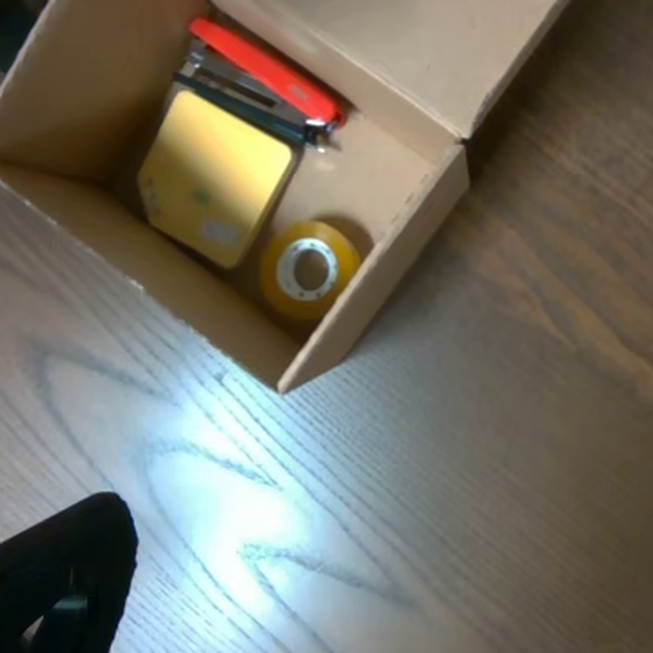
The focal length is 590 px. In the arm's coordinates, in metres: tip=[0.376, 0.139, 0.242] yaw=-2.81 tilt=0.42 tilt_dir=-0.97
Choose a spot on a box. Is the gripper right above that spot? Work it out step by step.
Box: pixel (419, 57)
Going straight down, the gripper lands at: (458, 374)
Error right in the picture ≈ -0.013 m
Error up in the picture ≈ 0.140 m
Picture right, in the arm's axes = (cos(yaw), sin(yaw)) = (cos(-2.81), sin(-2.81)) = (-0.946, -0.326)
Picture up, in the arm's axes = (-sin(yaw), cos(yaw)) = (0.326, -0.946)
Move = error right * picture right + error up * picture up = -0.013 * (-0.946, -0.326) + 0.140 * (0.326, -0.946) = (0.058, -0.128) m
Goal = tip + move = (0.376, 0.139) + (0.058, -0.128) = (0.434, 0.011) m
Length of the move = sqrt(0.058^2 + (-0.128)^2) = 0.141 m
Lined up (within 0.02 m)? 0.141 >= 0.02, so no
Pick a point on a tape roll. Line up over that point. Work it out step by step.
Tape roll: pixel (311, 238)
Going straight down, the gripper lands at: (458, 374)
Error right in the picture ≈ -0.083 m
Error up in the picture ≈ 0.078 m
Picture right, in the arm's axes = (cos(yaw), sin(yaw)) = (cos(-2.81), sin(-2.81)) = (-0.946, -0.326)
Picture up, in the arm's axes = (-sin(yaw), cos(yaw)) = (0.326, -0.946)
Move = error right * picture right + error up * picture up = -0.083 * (-0.946, -0.326) + 0.078 * (0.326, -0.946) = (0.104, -0.047) m
Goal = tip + move = (0.376, 0.139) + (0.104, -0.047) = (0.480, 0.092) m
Length of the move = sqrt(0.104^2 + (-0.047)^2) = 0.114 m
Already lined up (within 0.02 m)? 0.114 >= 0.02, so no
